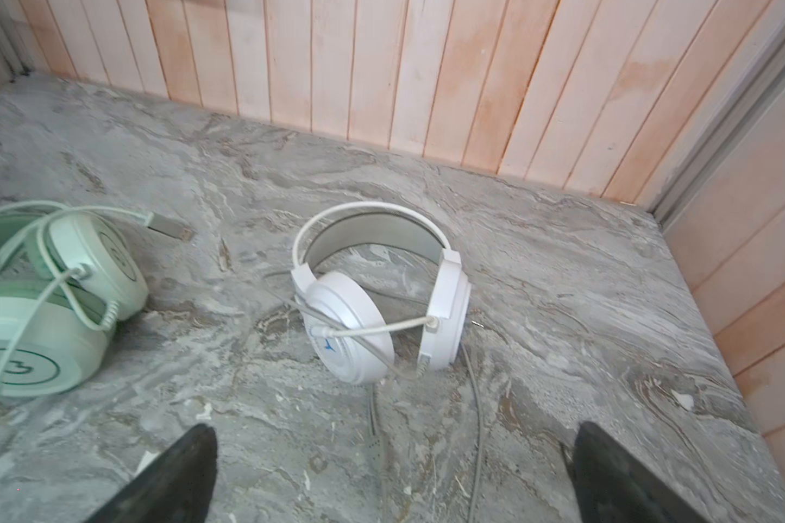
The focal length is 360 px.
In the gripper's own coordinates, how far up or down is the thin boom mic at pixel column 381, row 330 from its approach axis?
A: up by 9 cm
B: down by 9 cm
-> B
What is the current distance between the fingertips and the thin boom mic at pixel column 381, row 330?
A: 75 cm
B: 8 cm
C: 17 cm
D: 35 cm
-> C
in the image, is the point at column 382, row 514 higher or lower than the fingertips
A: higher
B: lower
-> B
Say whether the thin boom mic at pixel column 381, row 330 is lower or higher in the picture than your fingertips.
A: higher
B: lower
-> A
